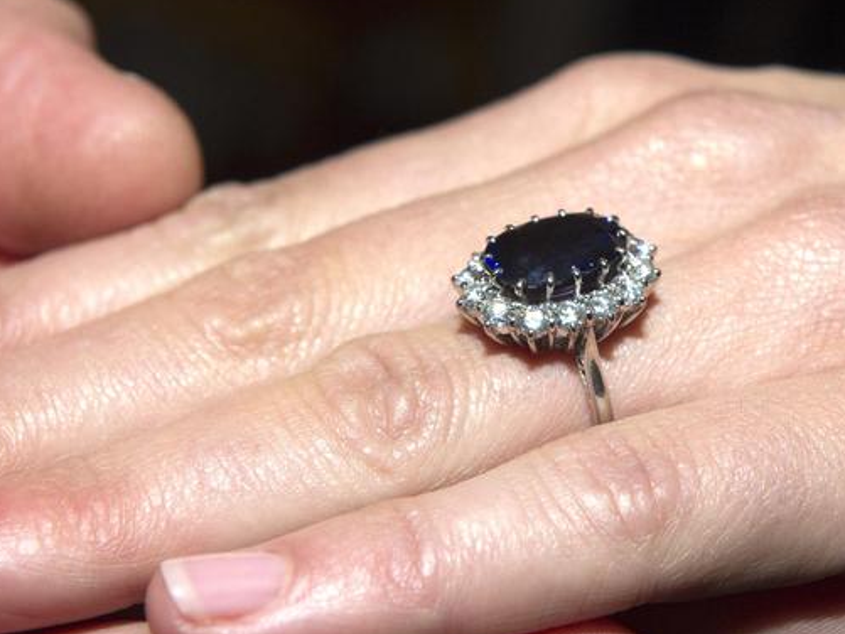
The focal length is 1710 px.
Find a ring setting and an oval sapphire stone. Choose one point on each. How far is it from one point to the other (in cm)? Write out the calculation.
Ring setting: at (559, 287), depth ≈ 17.0 cm
Oval sapphire stone: at (555, 253), depth ≈ 17.2 cm
Gap across the image ≈ 0.3 cm
Depth gap = 17.2 − 17.0 = 0.2 cm
Distance = √(gap across the image² + depth gap²) = √(0.3² + 0.2²) = 0.4 cm
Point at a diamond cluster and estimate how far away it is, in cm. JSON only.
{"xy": [564, 311], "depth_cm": 16.9}
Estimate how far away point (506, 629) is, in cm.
16.0
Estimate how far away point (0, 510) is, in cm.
16.1
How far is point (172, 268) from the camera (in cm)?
19.9
